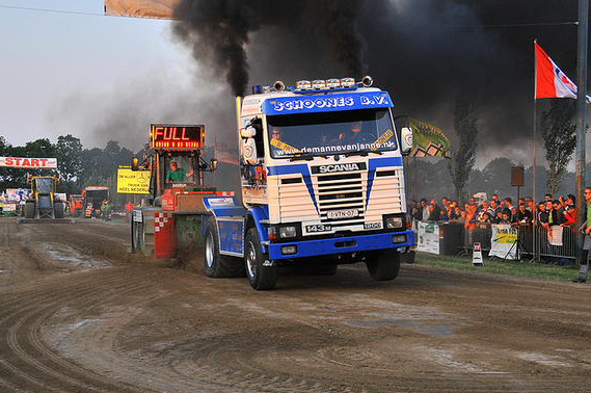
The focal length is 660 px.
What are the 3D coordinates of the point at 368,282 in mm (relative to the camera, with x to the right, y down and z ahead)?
(1408, 1659, 12688)

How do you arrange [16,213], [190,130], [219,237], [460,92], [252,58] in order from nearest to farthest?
[219,237]
[190,130]
[252,58]
[460,92]
[16,213]

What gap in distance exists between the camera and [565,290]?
37.7 ft

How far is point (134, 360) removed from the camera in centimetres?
650

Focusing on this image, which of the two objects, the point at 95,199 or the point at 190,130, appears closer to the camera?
the point at 190,130

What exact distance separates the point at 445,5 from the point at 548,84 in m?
14.1

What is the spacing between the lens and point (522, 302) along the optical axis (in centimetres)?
996

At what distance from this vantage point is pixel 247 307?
9710 millimetres

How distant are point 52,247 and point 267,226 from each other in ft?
46.1

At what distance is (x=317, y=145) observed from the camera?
11.0 m

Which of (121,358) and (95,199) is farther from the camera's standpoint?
(95,199)

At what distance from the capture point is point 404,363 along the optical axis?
6153 millimetres

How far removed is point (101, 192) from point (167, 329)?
6837 cm

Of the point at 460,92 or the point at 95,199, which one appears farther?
the point at 95,199

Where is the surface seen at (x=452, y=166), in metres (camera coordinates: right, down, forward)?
(10.03, -1.89, 41.84)

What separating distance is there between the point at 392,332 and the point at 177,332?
2.56 metres

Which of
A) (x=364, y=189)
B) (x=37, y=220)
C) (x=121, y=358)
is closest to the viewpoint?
(x=121, y=358)

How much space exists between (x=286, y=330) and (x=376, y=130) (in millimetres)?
4616

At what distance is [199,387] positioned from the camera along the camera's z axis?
18.0ft

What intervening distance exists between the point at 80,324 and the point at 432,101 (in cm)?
2719

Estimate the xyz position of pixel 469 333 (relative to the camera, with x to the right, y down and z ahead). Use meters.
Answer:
(2.01, 1.57, 7.54)

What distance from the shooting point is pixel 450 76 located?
31.8m

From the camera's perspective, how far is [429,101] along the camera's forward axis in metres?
32.9
